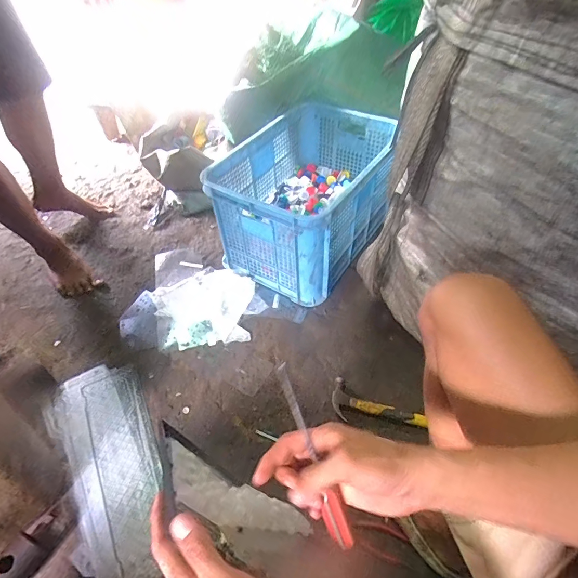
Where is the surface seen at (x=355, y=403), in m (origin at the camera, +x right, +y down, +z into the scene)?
(0.146, 0.250, 0.820)

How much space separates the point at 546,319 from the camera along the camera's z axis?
55.3cm

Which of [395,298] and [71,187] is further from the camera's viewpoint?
[71,187]

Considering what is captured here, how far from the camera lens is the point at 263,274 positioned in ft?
3.382

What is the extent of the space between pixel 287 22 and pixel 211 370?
1.059m

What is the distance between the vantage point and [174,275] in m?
1.113

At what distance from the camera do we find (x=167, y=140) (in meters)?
1.320

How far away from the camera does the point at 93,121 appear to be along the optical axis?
1.627 metres

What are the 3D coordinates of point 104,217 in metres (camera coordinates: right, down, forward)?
(-0.618, -0.241, 1.260)

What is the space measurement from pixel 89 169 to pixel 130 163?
0.153m

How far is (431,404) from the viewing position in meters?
0.483

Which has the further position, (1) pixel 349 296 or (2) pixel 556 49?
(1) pixel 349 296

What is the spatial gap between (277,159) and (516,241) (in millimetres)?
775

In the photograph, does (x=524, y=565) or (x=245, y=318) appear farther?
(x=245, y=318)

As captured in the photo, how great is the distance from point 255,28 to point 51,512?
4.656 feet

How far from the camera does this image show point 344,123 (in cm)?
110.0

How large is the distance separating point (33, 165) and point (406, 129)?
991 mm

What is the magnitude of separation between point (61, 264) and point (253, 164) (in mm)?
598

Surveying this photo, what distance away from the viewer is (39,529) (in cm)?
67.7

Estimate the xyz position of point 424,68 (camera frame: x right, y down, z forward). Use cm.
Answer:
(20.5, -33.2, 56.7)

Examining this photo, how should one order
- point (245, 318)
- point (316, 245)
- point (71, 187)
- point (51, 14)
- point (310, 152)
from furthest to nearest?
point (51, 14) → point (71, 187) → point (310, 152) → point (245, 318) → point (316, 245)

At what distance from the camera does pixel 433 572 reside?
61.3 centimetres

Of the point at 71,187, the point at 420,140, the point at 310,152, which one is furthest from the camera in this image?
the point at 71,187
